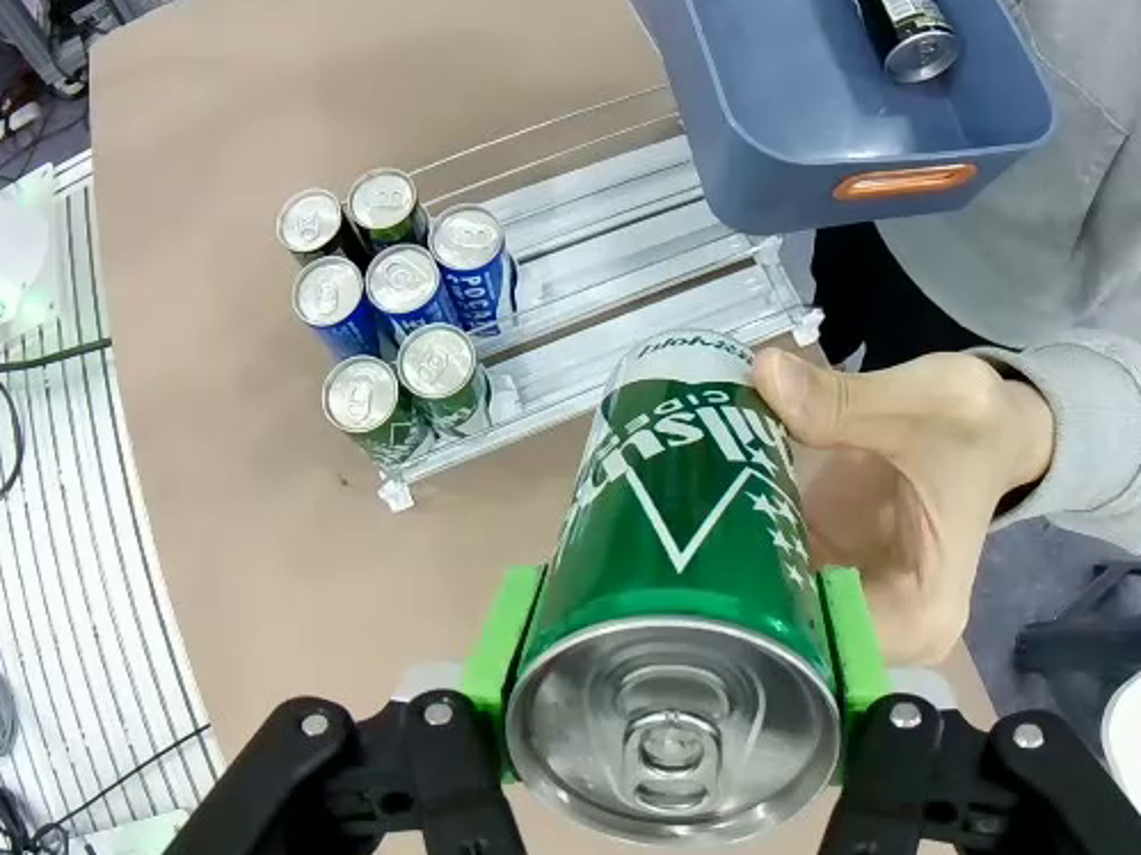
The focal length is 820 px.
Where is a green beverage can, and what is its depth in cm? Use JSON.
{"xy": [673, 712], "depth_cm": 10.1}
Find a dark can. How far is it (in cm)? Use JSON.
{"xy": [911, 33], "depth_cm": 44.8}
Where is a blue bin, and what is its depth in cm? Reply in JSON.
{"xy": [806, 136], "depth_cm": 47.5}
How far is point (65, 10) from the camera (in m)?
1.561
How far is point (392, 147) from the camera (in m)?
0.725
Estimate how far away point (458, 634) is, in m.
0.600
